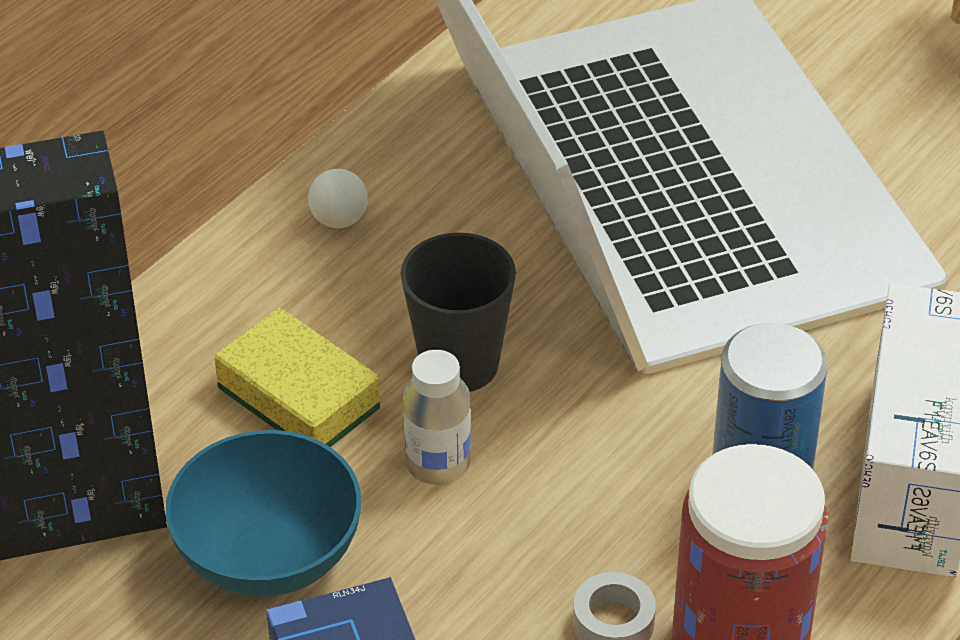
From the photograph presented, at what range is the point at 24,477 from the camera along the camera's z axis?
156.3 centimetres

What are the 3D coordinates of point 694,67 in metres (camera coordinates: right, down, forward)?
(0.164, -0.193, 1.930)

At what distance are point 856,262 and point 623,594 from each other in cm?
34.3

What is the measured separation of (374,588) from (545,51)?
0.70m

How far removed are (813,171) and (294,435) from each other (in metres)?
0.47

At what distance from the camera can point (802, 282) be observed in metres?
1.77

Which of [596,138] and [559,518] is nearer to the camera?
[559,518]

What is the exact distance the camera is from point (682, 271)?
1.77 metres

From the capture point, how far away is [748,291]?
1762 mm

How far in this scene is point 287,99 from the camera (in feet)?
11.00

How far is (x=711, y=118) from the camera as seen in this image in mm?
1889

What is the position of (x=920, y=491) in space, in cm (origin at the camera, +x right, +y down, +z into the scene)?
(27.0, 10.5, 154.8)

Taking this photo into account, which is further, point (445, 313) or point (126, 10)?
point (126, 10)

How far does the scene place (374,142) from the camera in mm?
1890

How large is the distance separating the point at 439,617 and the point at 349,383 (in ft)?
0.60

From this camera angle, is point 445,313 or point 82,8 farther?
point 82,8

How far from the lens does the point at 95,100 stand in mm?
3354
